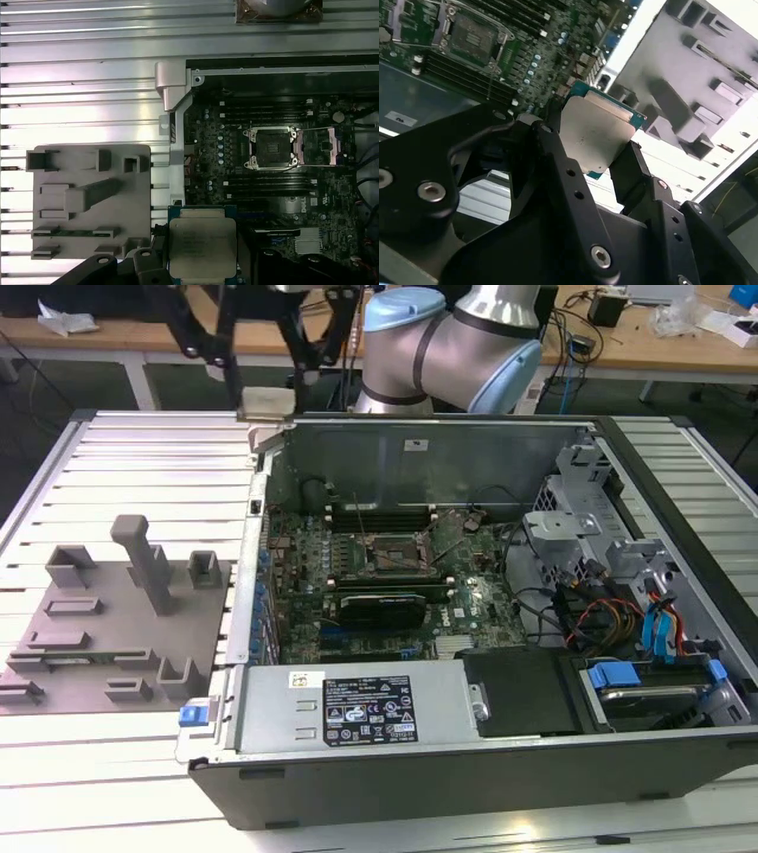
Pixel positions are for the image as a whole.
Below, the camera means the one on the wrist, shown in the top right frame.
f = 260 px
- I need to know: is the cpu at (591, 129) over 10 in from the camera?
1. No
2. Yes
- 1. No
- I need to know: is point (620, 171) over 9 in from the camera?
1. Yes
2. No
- 2. No
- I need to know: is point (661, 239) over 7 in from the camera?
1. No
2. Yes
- 1. No
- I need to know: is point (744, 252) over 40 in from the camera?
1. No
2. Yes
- 2. Yes
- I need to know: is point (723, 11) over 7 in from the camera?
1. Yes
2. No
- 1. Yes
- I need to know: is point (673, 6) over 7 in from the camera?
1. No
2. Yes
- 2. Yes
